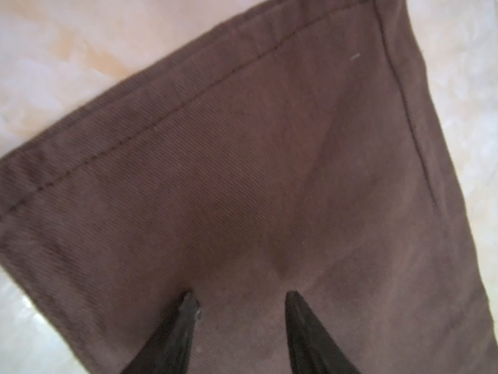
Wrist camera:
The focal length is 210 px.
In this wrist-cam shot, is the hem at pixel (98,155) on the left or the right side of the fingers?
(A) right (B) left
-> B
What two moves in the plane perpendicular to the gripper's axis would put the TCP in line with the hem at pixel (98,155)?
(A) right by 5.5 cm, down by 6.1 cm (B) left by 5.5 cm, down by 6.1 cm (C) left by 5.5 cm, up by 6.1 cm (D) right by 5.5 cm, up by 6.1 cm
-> C
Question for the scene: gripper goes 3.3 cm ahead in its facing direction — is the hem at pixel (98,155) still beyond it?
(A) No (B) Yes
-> A
